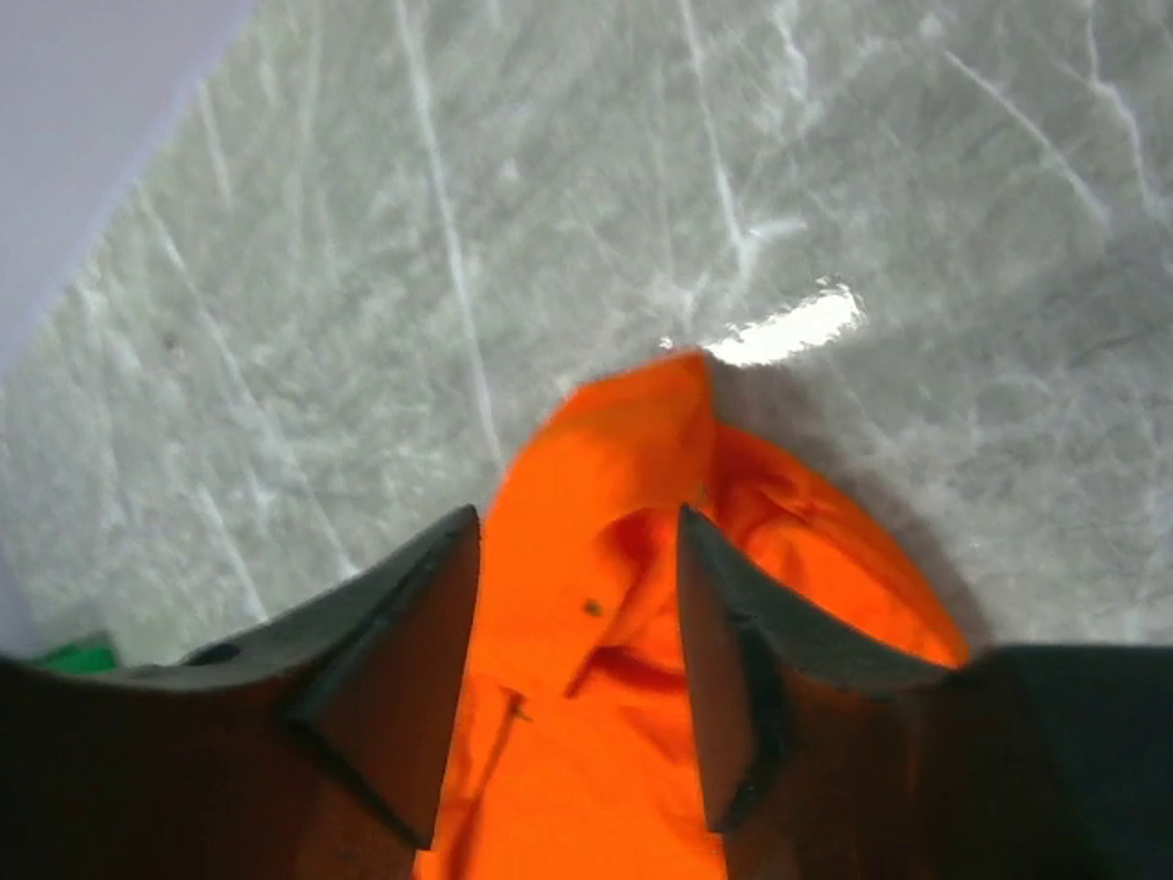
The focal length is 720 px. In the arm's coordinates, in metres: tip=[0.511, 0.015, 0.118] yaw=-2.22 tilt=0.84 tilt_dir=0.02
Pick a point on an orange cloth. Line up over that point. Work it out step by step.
Orange cloth: at (572, 780)
Where the gripper would land: (766, 429)
Offset right in the image ≈ -0.078 m
Offset up in the image ≈ -0.168 m
Image right, in the arm's axes = (cos(yaw), sin(yaw)) = (cos(-2.22), sin(-2.22)) = (-0.605, -0.797)
Image up, in the arm's axes = (-sin(yaw), cos(yaw)) = (0.797, -0.605)
Move = offset right × image right + offset up × image up = -0.078 × (-0.605, -0.797) + (-0.168) × (0.797, -0.605) = (-0.087, 0.164) m
Goal = tip + move = (0.511, 0.015) + (-0.087, 0.164) = (0.424, 0.179) m
Distance to move = √((-0.087)² + 0.164²) = 0.186 m
Lined up before the move (within 0.02 m)? 0.186 ≥ 0.02, so no
